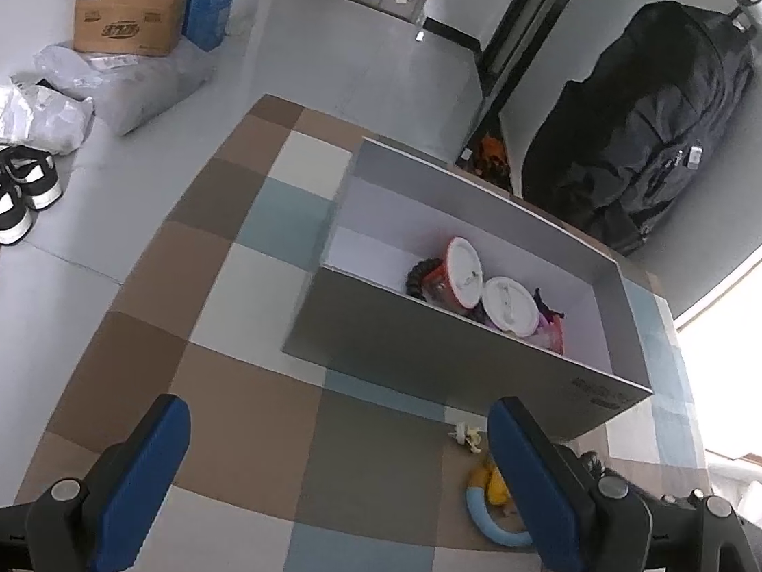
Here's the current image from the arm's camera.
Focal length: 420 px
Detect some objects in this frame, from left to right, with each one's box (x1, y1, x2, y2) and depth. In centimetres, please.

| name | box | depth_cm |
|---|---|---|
| clear plastic bag | [34, 38, 215, 136] | 78.5 |
| gray open box | [285, 140, 652, 440] | 23.4 |
| small round container | [422, 237, 483, 313] | 22.5 |
| small round container | [482, 277, 540, 338] | 23.9 |
| black backpack | [522, 1, 753, 255] | 43.3 |

